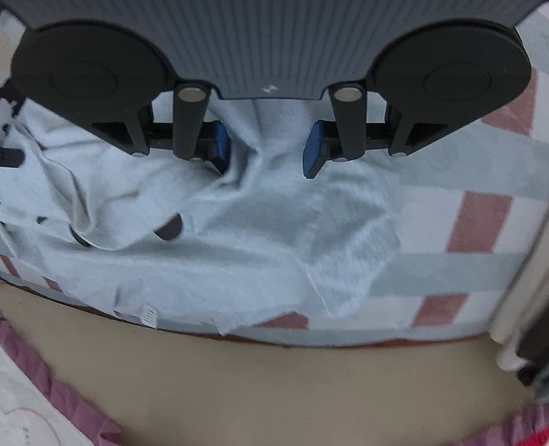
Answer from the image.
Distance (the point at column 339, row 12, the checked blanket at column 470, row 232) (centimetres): 26.1
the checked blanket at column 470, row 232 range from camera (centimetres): 21.5
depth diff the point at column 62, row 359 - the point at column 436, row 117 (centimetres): 21.4
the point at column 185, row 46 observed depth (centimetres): 4.8
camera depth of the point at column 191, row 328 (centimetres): 34.0
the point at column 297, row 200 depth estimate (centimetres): 18.0
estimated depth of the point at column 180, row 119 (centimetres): 7.4
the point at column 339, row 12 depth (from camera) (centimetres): 3.9
